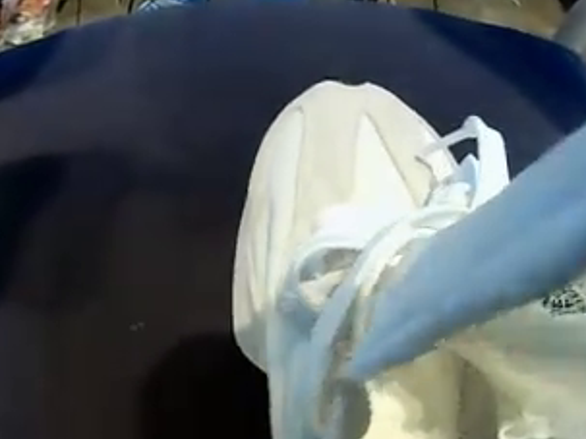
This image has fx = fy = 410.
### Is the spot at pixel column 188, row 233 more distant from the camera than 0.4 m? (Y/N)
N

### Is the spot at pixel column 439, row 74 more distant from the camera than 0.3 m? (Y/N)
N

### Is the spot at pixel column 205, row 360 more distant from the camera than 0.3 m? (Y/N)
N

### Is the spot at pixel column 70, row 275 more distant from the camera than 0.4 m? (Y/N)
N

### Is the spot at pixel column 248, row 14 more distant from the camera than 0.1 m? (Y/N)
Y

